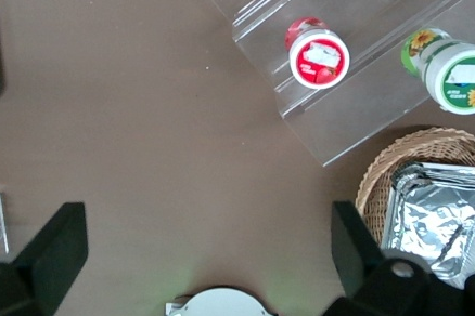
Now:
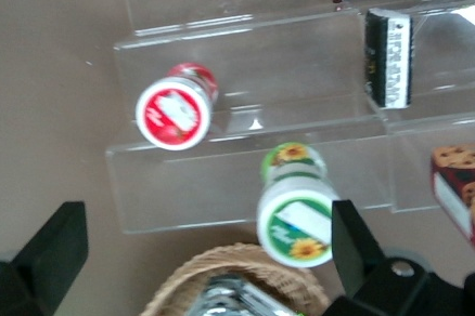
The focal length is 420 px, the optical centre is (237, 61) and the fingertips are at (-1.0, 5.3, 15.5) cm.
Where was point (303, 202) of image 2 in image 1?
[460, 63]
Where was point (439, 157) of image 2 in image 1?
out of view
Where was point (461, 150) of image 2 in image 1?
out of view
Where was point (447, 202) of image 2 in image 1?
out of view
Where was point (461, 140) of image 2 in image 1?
out of view
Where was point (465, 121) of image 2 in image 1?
out of view
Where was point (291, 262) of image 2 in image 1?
[472, 111]
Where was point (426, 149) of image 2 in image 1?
out of view
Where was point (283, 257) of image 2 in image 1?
[465, 109]
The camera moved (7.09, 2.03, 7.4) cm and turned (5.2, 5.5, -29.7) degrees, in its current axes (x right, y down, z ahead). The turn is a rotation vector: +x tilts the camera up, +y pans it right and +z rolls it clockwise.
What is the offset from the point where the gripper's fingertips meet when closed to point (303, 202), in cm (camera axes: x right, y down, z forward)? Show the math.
Match in image 1: (460, 63)
Lens distortion: small
Without the rotation = (460, 63) rotated by (-5.2, -5.5, 29.7) degrees = (377, 196)
Shift in x = 377 - 303 = 74 px
Pixels from centre = 377 - 237 = 140 px
Depth = (focal length * move right - pixels from centre * move ahead) / shift = (420 * 7.09 - 140 * 7.4) / 74 = (2977.8 - 1036) / 74 = 1941.8 / 74 = 26.2 cm
Right of the camera = (x - centre x) * depth / focal length = (303 - 237) * 26.2 / 420 = 4.1 cm
Down from the camera = (y - centre y) * depth / focal length = (202 - 61) * 26.2 / 420 = 8.8 cm
From the fingertips = (right, down, depth) - fingertips = (4.1, 8.8, 26.2) - (-1.0, 5.3, 15.5) = (5.1, 3.5, 10.7) cm
Between the fingers? no
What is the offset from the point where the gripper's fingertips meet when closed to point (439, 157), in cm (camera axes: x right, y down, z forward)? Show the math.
Match in image 1: out of view, so can't triangulate
Estimated depth ≈ 31.5 cm
Right of the camera ≈ 15.4 cm
Down from the camera ≈ 7.3 cm
From the fingertips = (right, down, depth) - fingertips = (15.4, 7.3, 31.5) - (-1.0, 5.3, 15.5) = (16.4, 2.0, 16.0) cm
Between the fingers? no
